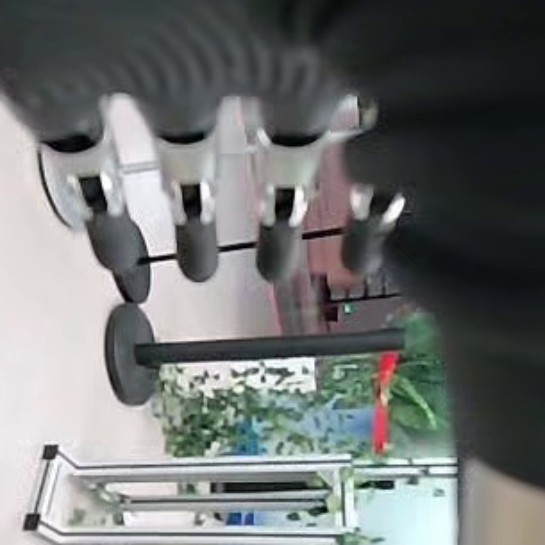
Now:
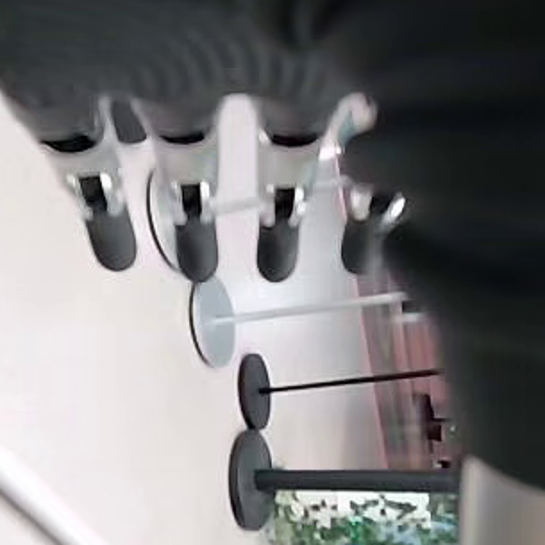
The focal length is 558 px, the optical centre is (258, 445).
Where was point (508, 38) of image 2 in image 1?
on the gripper
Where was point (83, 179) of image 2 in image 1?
on the gripper
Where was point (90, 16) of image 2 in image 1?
on the gripper
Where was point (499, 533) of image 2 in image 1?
on the gripper
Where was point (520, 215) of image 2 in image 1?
on the gripper
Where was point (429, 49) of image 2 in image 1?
on the gripper
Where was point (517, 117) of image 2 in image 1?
on the gripper
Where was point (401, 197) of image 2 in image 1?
on the gripper
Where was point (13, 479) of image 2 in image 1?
out of view
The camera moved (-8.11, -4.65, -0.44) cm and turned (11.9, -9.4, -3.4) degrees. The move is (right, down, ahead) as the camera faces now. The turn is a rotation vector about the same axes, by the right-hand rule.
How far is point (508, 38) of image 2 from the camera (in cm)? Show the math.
Match in image 1: it moves with the camera, so can't triangulate
Estimated depth ≈ 4.9 cm
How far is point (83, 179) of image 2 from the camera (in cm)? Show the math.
Match in image 1: it moves with the camera, so can't triangulate
Estimated depth ≈ 14.4 cm
